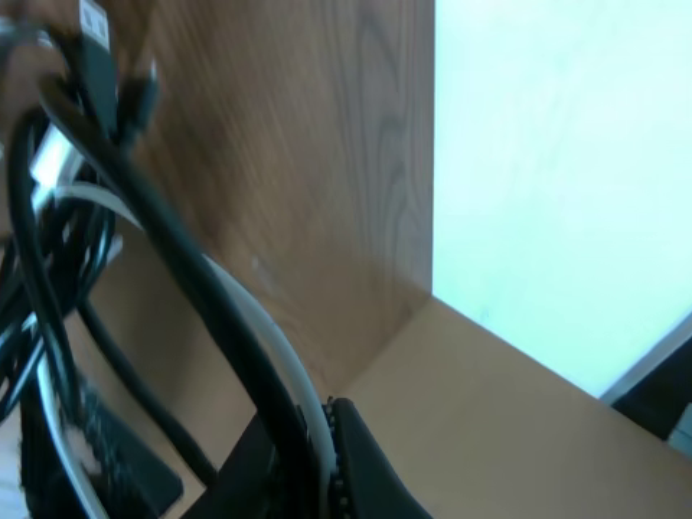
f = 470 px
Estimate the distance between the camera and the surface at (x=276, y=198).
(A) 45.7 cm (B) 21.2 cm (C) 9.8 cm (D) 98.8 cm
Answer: A
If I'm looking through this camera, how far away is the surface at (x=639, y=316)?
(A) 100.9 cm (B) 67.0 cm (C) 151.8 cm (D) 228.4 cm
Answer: B
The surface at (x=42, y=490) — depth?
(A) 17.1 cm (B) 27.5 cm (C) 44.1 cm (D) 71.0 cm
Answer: A
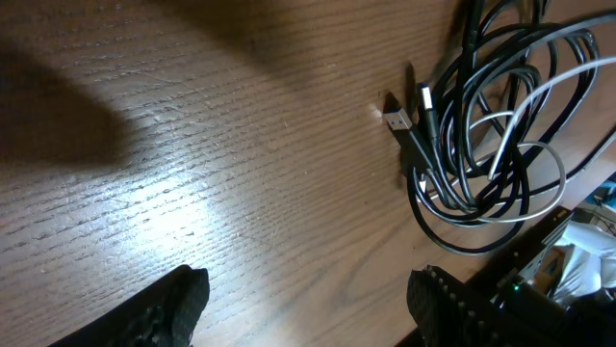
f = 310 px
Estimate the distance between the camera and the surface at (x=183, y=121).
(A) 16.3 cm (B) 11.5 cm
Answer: B
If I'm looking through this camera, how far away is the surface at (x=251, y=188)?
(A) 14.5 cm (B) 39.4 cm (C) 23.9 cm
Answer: A
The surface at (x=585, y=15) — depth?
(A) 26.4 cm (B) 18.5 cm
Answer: A
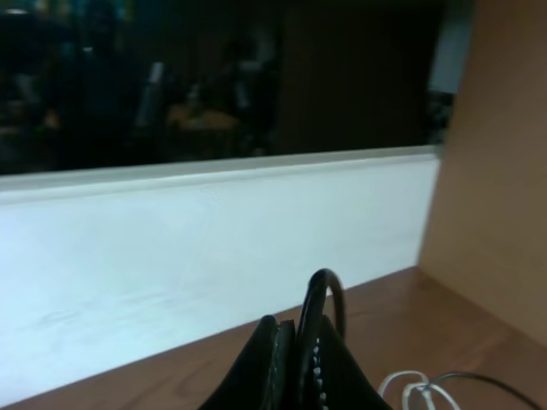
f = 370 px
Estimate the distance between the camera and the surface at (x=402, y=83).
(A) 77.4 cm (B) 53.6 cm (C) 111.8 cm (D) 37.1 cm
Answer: C
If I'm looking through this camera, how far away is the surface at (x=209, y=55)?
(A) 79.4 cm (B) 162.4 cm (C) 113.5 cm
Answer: C
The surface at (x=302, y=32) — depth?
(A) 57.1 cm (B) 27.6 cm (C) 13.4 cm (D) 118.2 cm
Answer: D
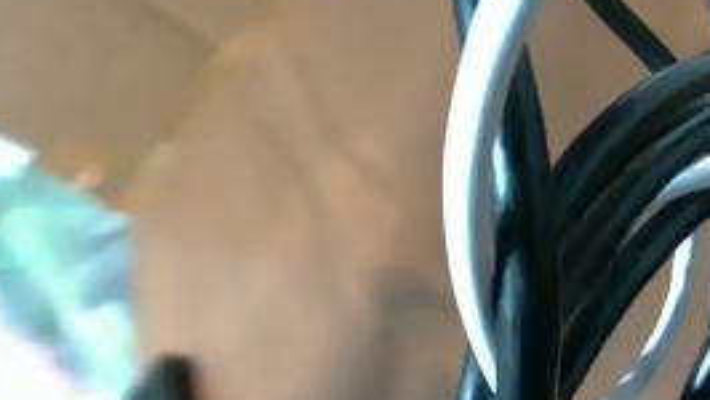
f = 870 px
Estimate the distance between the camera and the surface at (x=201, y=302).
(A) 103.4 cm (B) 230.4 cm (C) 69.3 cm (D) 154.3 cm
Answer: C
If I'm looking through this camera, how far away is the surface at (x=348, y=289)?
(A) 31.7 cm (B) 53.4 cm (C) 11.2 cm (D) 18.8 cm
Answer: B
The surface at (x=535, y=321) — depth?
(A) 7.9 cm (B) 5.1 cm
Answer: A
